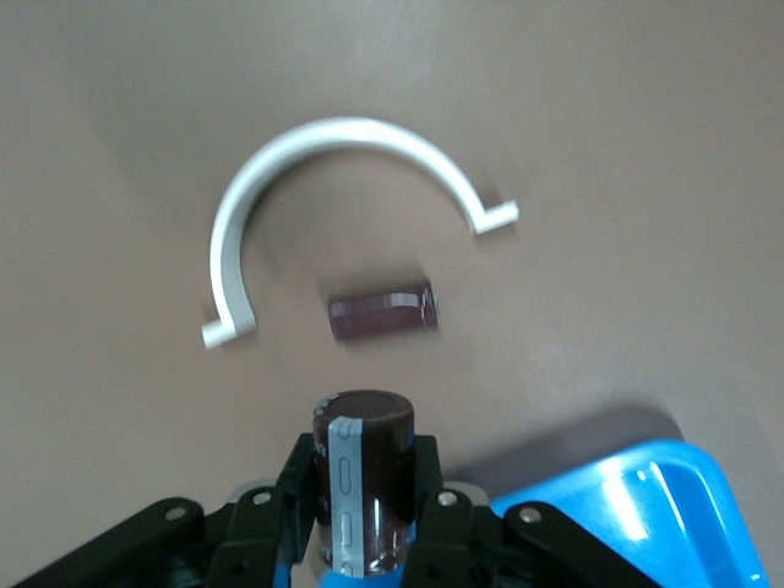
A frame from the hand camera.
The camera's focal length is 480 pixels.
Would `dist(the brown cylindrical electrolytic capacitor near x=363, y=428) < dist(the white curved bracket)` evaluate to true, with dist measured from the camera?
yes
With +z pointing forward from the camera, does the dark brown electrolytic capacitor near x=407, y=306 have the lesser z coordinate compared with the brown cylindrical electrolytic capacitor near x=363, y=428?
no
